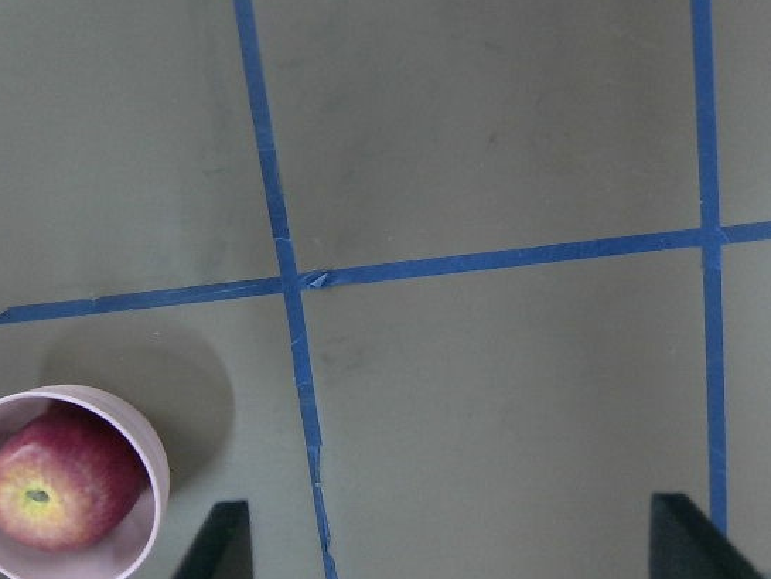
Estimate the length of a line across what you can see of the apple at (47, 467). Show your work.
True size ~ 7.2 cm
Opposite edges: (14, 434), (109, 529)
Size in pixels = sqrt((109 - 14)**2 + (529 - 434)**2) = 134 px
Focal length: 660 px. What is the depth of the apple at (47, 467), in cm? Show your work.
Distance = focal length * true size / size in pixels = 660 * 7.2 / 134 = 35.5 cm
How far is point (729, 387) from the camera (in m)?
0.38
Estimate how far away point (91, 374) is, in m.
0.40
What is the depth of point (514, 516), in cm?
39.8
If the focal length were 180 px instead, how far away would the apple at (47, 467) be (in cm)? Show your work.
Distance = focal length * true size / size in pixels = 180 * 7.2 / 134 = 9.7 cm
